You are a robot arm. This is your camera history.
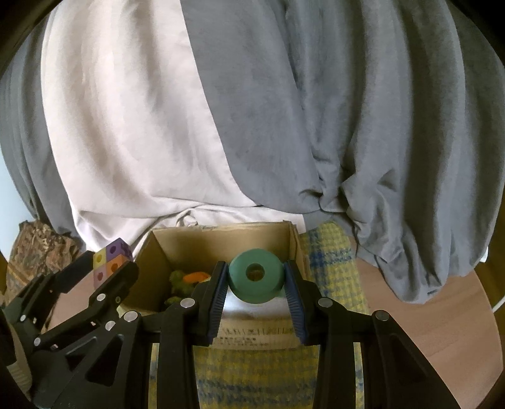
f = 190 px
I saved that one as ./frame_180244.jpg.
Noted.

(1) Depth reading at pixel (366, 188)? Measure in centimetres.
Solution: 29
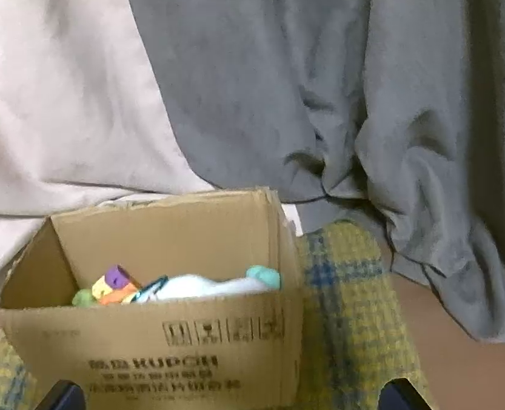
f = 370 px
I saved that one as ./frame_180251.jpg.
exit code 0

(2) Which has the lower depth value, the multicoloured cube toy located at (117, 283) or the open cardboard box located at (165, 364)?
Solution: open cardboard box
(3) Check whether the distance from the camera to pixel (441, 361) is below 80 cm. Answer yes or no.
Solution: yes
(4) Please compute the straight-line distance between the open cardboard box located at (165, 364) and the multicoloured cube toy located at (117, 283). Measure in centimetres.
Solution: 14
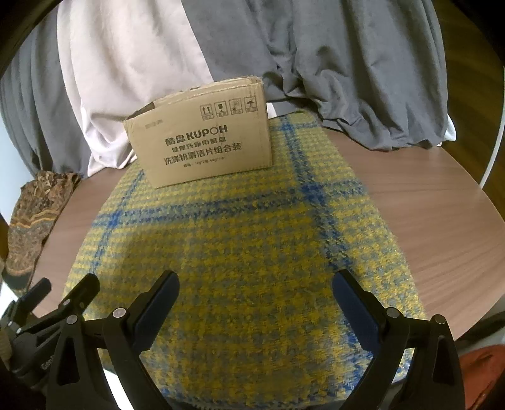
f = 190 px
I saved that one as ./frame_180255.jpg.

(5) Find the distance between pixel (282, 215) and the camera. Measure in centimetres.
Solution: 26
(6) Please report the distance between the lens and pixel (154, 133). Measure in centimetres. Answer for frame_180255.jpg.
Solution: 26
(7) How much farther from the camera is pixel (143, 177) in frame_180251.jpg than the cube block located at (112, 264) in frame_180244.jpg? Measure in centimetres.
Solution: 37
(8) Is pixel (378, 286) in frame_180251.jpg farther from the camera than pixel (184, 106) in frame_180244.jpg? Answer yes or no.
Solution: yes
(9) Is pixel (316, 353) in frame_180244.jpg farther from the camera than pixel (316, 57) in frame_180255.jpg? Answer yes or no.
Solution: no
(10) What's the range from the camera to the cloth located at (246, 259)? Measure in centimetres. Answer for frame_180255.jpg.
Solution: 22
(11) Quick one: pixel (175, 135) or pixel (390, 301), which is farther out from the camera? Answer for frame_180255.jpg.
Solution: pixel (175, 135)
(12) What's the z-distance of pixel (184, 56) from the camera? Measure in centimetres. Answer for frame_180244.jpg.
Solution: 26
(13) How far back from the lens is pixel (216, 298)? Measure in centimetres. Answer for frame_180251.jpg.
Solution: 23
